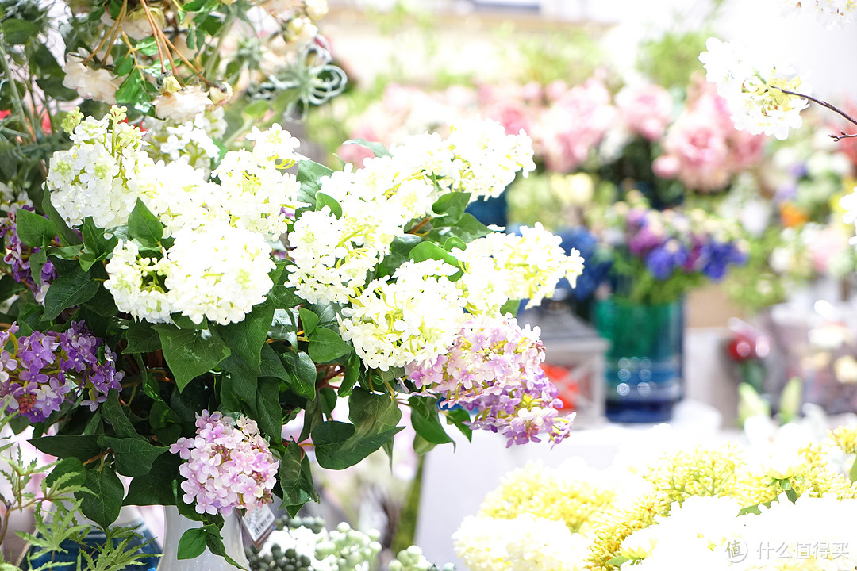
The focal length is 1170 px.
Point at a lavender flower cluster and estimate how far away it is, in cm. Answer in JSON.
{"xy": [497, 381], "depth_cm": 117.6}
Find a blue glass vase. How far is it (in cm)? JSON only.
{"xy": [642, 358], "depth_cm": 231.9}
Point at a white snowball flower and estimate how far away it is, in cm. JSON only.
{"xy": [516, 267], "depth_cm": 119.0}
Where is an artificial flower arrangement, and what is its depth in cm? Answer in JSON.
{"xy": [665, 248], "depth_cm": 222.0}
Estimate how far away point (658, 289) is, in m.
2.303
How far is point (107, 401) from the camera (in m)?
1.198
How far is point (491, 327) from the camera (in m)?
1.164
